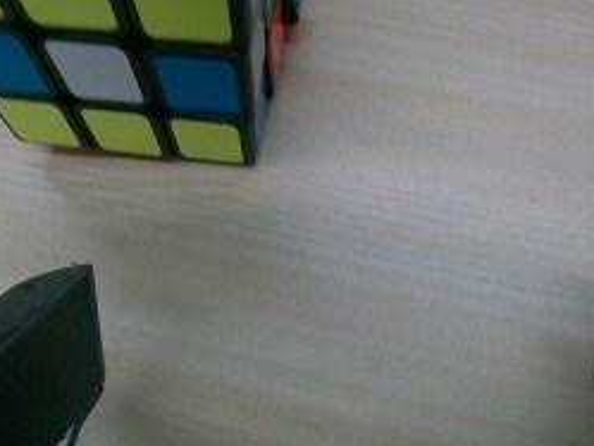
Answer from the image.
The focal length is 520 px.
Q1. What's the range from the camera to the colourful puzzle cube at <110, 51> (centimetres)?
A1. About 9.1 centimetres

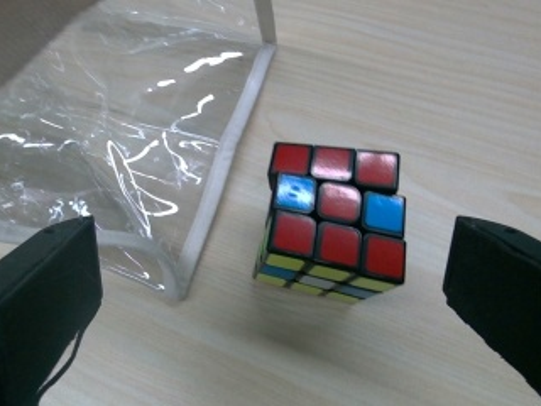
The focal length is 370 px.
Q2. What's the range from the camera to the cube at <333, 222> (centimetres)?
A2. About 15.5 centimetres

